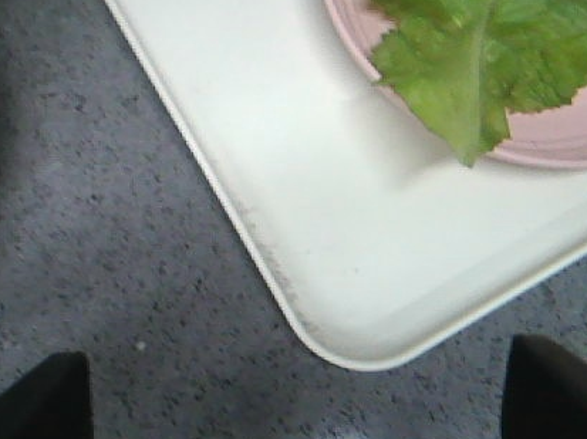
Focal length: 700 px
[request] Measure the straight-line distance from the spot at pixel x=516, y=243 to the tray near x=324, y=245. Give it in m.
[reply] Roughly 0.08 m.
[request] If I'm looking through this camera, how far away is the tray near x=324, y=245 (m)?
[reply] It's roughly 0.28 m from the lens.
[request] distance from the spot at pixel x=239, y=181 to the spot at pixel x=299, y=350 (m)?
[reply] My estimate is 0.07 m.
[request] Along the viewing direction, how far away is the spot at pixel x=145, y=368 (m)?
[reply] 0.26 m or so.
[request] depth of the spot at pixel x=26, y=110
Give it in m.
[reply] Around 0.28 m.
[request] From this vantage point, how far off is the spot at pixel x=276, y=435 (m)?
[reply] Approximately 0.26 m.
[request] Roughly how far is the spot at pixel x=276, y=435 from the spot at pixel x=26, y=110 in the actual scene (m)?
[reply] Just about 0.16 m.
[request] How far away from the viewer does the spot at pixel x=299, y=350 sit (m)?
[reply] Maybe 0.27 m.
